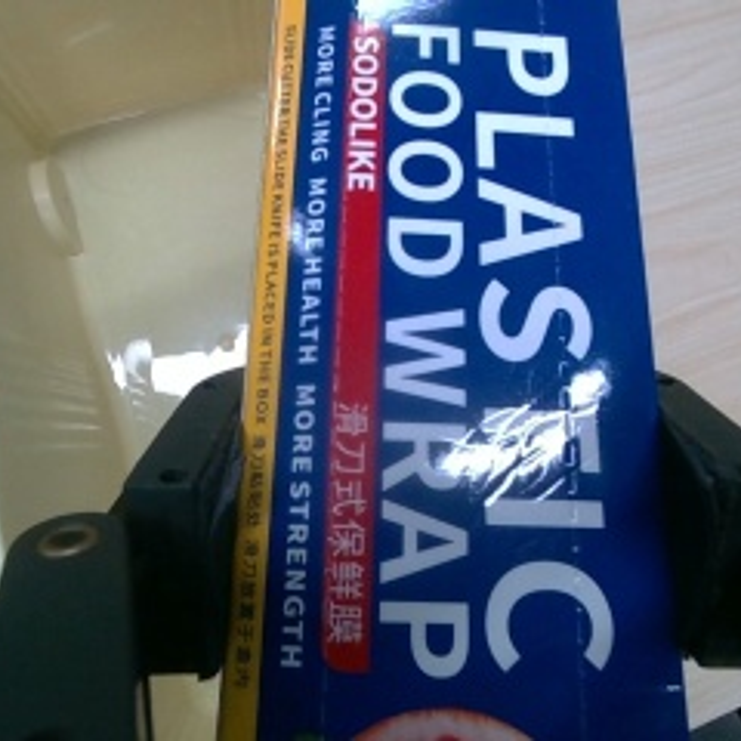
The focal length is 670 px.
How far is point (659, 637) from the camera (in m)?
0.080
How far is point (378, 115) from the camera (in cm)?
10.2
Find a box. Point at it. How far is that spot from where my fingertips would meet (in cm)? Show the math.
Where the fingertips would meet: pixel (424, 415), depth ≈ 11.4 cm
Box: pixel (452, 609), depth ≈ 8.0 cm
Forward = object depth − fingertip depth = 8.0 − 11.4 = -3.4 cm
Right of the fingertips ≈ 0.0 cm
Down from the fingertips ≈ 2.1 cm
Straight-line distance = √(forward² + right² + down²) = √((-3.4)² + 0.0² + 2.1²) = 4.0 cm
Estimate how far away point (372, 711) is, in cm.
7.5
